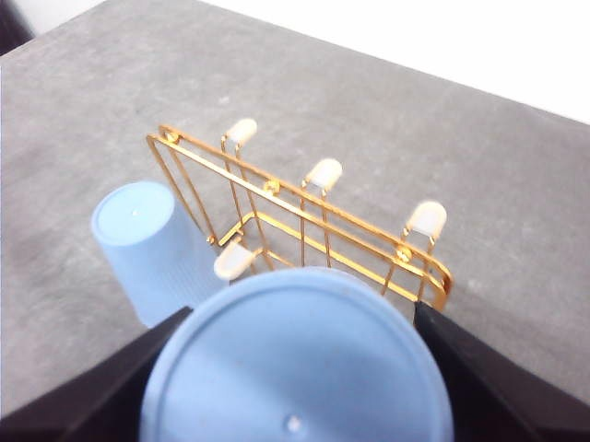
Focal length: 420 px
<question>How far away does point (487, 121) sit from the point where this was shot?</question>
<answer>515 mm.</answer>
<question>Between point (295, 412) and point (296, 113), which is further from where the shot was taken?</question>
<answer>Point (296, 113).</answer>
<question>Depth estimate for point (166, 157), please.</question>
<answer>527 mm.</answer>
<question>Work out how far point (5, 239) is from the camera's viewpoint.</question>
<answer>468 mm.</answer>
